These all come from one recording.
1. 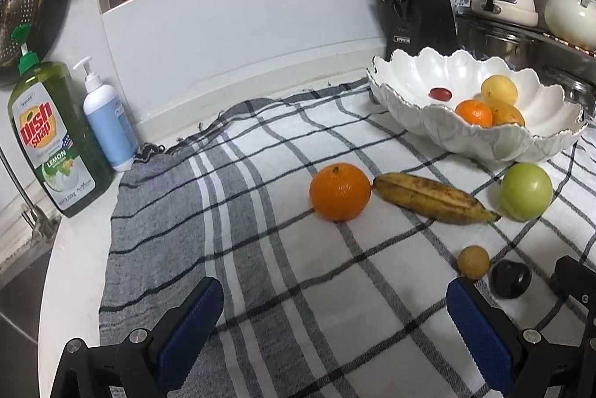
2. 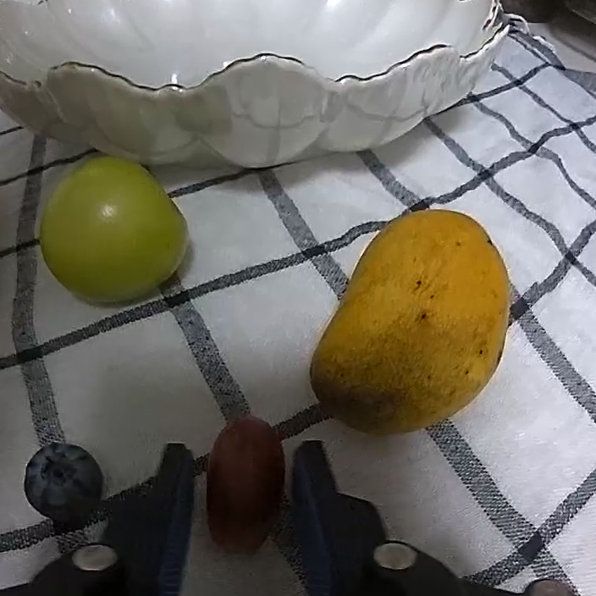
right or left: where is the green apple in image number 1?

right

